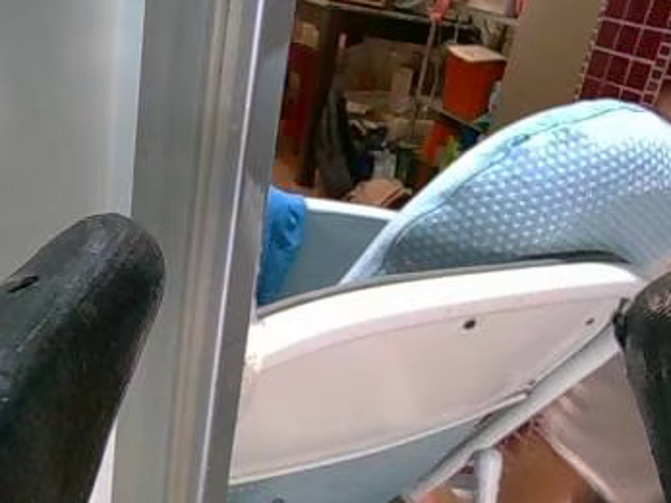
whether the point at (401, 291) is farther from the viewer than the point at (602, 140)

no

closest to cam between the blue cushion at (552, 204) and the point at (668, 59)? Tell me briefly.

That's the blue cushion at (552, 204).

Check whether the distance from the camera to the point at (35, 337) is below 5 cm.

no

